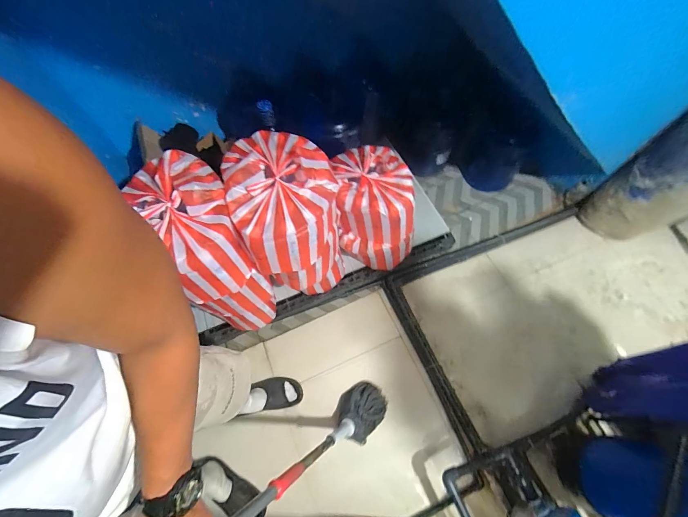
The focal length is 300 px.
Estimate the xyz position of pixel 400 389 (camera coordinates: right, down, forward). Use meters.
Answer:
(0.236, 0.549, 1.270)

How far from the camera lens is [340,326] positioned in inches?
53.92

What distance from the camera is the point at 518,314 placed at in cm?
134.1

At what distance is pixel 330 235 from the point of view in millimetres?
947

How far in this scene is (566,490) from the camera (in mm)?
1003

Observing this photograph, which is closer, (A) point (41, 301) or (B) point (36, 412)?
(A) point (41, 301)

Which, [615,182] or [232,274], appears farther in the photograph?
[615,182]

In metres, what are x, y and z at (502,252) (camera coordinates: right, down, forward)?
(0.749, -0.026, 1.434)

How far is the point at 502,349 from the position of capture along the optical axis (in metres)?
1.25

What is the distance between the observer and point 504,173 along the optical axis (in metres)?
1.52

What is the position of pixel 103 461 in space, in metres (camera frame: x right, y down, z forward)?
(-0.257, 0.216, 0.323)

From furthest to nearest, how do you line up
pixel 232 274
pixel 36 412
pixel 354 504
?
pixel 354 504 > pixel 232 274 > pixel 36 412

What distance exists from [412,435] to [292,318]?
2.231 ft

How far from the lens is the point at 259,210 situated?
745mm

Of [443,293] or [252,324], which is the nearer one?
[252,324]

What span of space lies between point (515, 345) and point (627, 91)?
935 millimetres

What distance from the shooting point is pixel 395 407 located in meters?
1.25

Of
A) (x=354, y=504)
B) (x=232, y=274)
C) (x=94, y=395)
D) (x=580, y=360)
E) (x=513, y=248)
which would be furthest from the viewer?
(x=513, y=248)

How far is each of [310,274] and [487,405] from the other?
0.87 meters

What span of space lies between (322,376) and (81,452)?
1062 mm

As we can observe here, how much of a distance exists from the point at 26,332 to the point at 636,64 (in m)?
1.24

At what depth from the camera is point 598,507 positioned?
0.90m

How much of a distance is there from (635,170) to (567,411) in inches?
38.74
